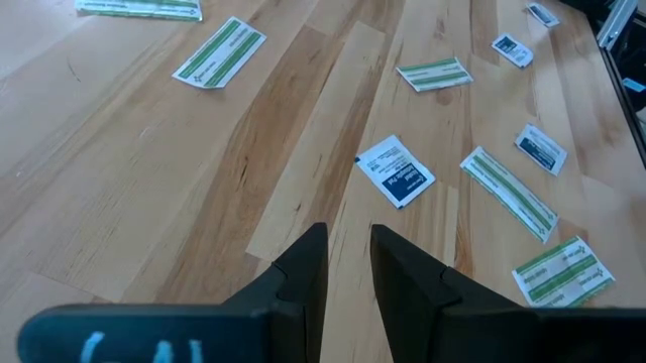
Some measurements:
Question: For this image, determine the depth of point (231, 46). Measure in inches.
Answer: 10.6

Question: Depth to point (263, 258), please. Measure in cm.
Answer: 18.7

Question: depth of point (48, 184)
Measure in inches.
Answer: 6.9

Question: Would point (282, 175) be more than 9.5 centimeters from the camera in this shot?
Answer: yes

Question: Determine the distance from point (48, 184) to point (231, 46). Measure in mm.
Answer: 165

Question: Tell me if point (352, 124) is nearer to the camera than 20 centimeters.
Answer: no

